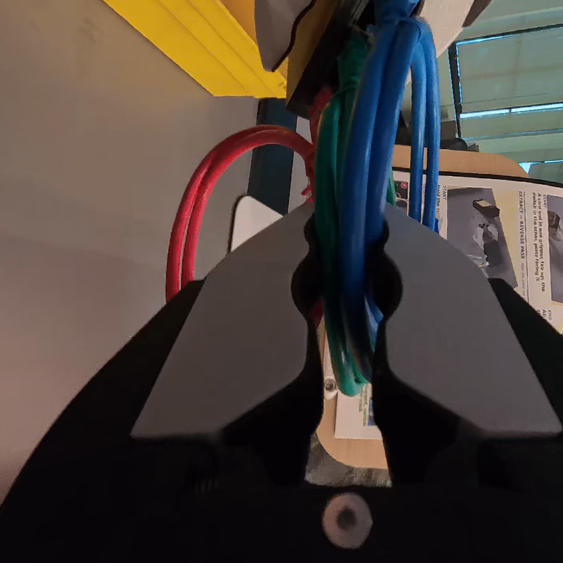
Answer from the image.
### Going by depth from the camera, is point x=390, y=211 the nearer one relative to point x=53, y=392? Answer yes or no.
yes

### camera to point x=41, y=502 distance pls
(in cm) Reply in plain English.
Looks like 6.6 centimetres.

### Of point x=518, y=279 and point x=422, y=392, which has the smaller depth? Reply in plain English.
Going with point x=422, y=392.

